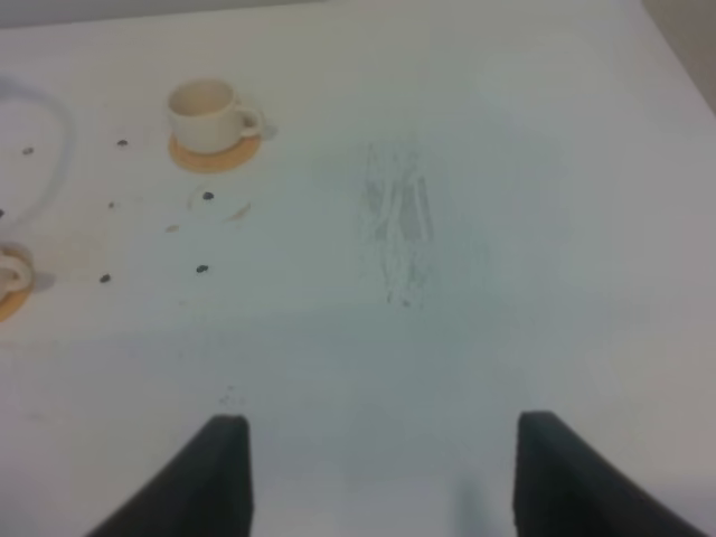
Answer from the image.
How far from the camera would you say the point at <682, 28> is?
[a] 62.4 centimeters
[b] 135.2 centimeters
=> a
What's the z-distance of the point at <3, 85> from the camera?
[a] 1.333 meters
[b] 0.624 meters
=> b
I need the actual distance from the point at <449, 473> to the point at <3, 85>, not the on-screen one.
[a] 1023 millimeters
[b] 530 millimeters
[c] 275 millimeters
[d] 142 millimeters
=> b
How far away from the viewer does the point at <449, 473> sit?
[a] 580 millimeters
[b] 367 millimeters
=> b
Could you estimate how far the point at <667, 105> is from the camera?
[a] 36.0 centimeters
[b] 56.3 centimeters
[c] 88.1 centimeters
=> b
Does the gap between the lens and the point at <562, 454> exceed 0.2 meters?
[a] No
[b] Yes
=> a
